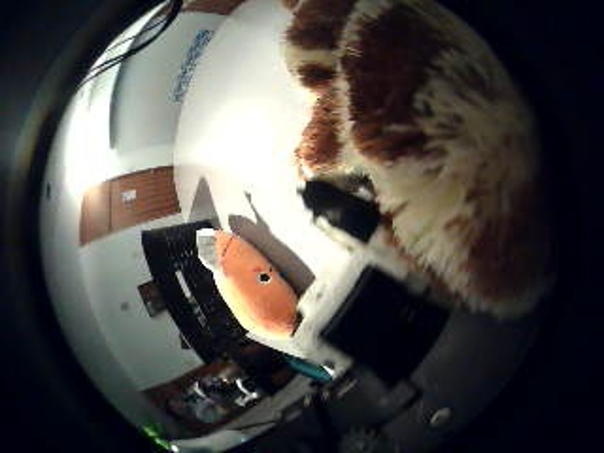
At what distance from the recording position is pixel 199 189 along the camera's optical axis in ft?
0.905

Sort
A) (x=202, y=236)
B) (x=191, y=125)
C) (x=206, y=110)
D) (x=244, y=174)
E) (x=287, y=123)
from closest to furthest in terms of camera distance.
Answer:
(x=287, y=123) → (x=202, y=236) → (x=244, y=174) → (x=206, y=110) → (x=191, y=125)

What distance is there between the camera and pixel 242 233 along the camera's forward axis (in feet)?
0.604

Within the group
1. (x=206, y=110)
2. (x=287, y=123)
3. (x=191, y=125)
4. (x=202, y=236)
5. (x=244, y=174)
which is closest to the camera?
(x=287, y=123)

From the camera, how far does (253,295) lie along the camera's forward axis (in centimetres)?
10.7

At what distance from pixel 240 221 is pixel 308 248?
10.8 centimetres

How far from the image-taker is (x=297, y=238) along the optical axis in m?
0.123

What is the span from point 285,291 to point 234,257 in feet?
0.194

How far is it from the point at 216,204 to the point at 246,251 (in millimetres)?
136

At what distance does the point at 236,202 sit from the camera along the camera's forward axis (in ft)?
0.572

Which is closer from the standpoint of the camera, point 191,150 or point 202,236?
point 202,236

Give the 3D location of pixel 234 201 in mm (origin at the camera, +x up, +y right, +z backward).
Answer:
(28, -84, -176)

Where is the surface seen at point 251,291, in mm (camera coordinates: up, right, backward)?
(-58, -39, -109)

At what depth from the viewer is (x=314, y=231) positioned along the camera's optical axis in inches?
4.30

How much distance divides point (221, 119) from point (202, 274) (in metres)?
0.253

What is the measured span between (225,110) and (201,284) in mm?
277

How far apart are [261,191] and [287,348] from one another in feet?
0.925

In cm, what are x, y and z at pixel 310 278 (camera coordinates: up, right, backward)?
(-5.1, 1.1, -12.6)

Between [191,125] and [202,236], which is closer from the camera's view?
[202,236]

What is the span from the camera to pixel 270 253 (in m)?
0.155

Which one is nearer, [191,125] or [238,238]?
[238,238]

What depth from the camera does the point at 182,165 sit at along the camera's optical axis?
0.373m

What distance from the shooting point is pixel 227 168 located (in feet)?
0.560
